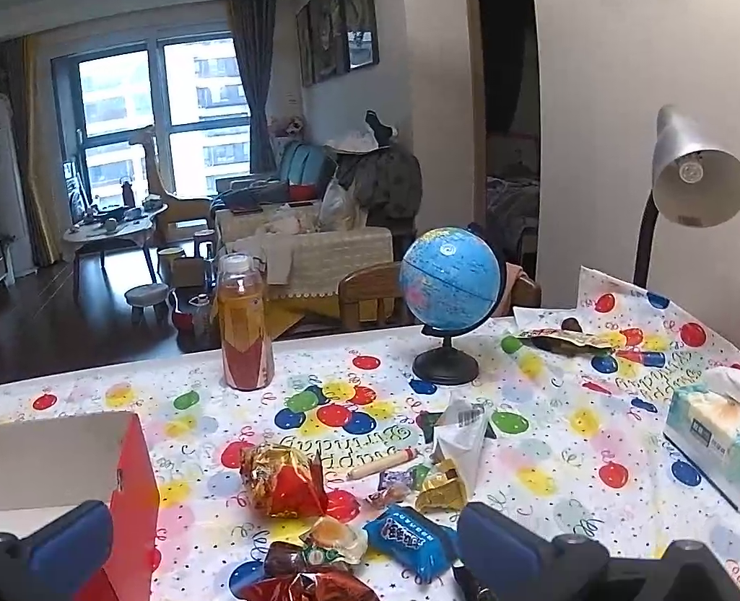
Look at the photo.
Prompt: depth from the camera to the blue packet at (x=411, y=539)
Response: 41.5 centimeters

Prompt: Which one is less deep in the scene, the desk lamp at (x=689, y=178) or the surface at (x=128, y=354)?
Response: the desk lamp at (x=689, y=178)

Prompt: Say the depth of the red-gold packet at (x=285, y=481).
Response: 46.8 centimeters

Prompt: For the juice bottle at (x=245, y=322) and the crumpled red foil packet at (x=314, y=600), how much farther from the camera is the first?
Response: 35.8 centimeters

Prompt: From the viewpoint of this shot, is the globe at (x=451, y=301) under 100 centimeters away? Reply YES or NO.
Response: YES

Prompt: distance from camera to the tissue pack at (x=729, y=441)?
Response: 47.7 centimeters

